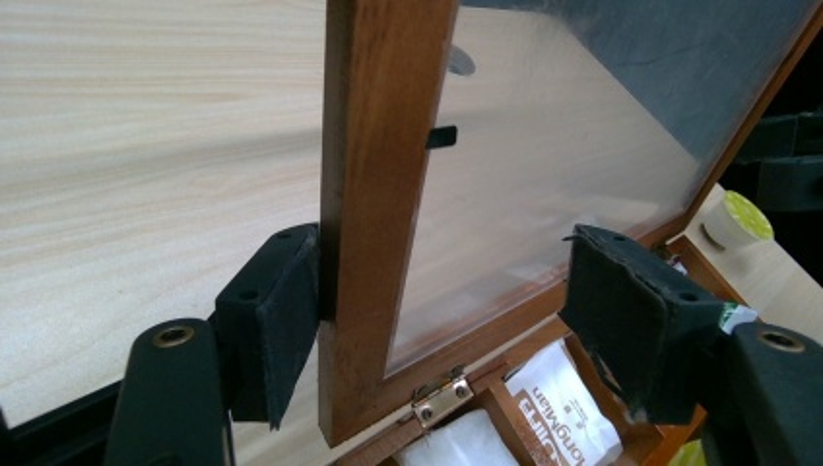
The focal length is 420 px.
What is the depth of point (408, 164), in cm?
7.8
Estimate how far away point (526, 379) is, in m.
0.184
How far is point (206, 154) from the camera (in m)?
0.228
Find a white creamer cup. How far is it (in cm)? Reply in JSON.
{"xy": [736, 222], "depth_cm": 35.6}
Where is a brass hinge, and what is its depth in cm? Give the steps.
Pixel: (441, 397)
Endpoints: (432, 383), (451, 412)
Apparent size = sqrt((451 - 432)**2 + (412 - 383)**2) = 35 px
Real size ~ 1.2 cm
Distance = focal length * real size / apparent size = 420 * 1.2 / 35 = 14.4 cm
